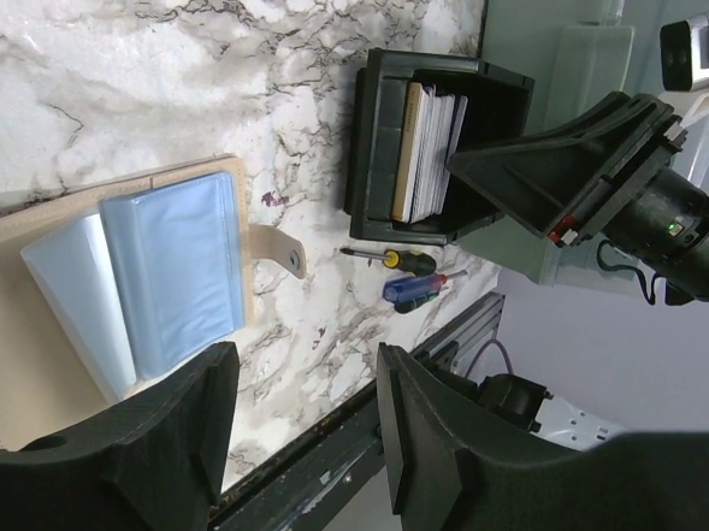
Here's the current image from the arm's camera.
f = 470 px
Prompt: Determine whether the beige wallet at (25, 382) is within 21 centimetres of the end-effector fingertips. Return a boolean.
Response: true

